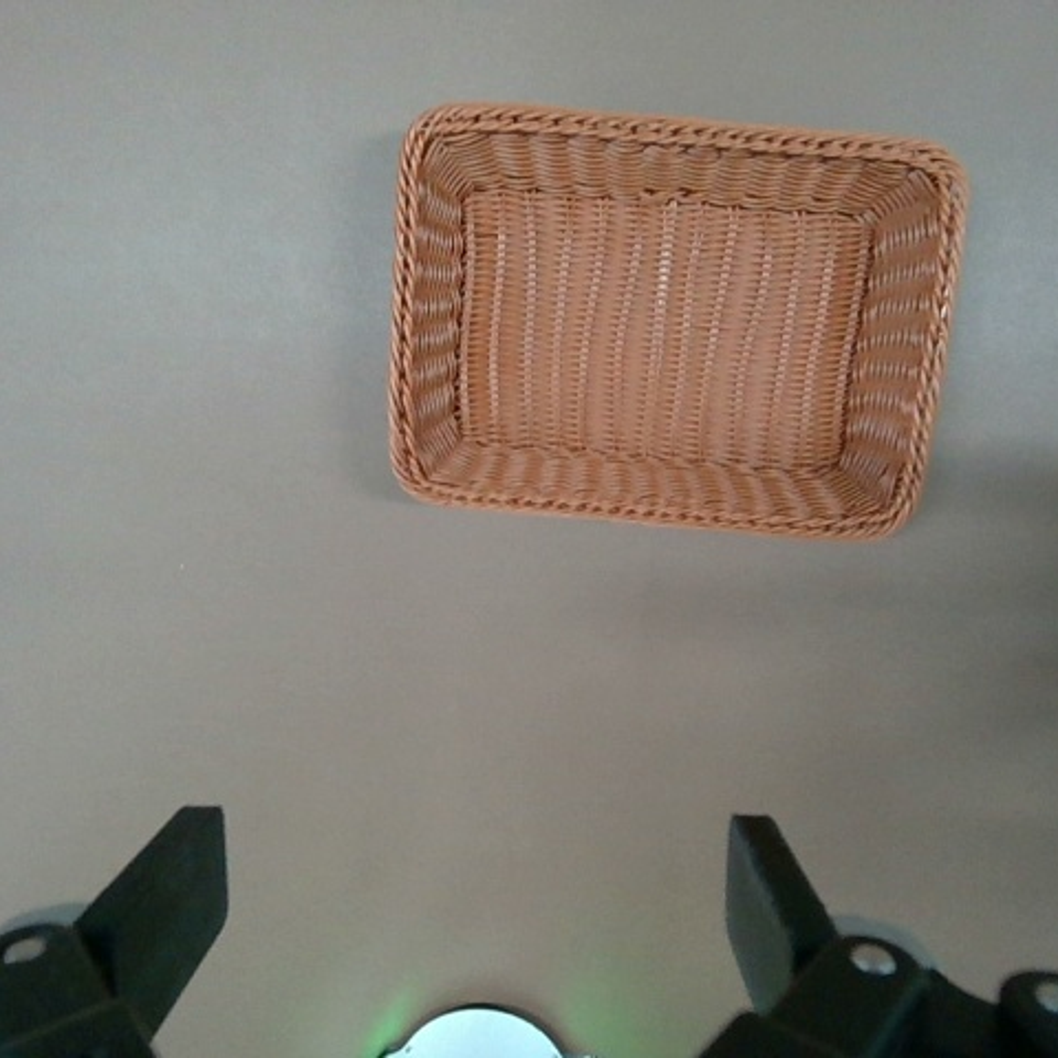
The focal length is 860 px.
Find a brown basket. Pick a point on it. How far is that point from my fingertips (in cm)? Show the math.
Where the fingertips would meet: at (477, 861), depth ~ 16.4 cm
Brown basket: at (664, 318), depth ~ 58.8 cm
Ahead = object depth - fingertip depth = 58.8 - 16.4 = 42.4 cm
Right of the fingertips ~ 10.2 cm
Down from the fingertips ~ -21.4 cm
Total distance = sqrt(ahead**2 + right**2 + down**2) = sqrt(42.4**2 + 10.2**2 + (-21.4)**2) = 48.6 cm
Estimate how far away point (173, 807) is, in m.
0.681
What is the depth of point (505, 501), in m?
0.563
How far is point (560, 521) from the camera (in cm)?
62.5
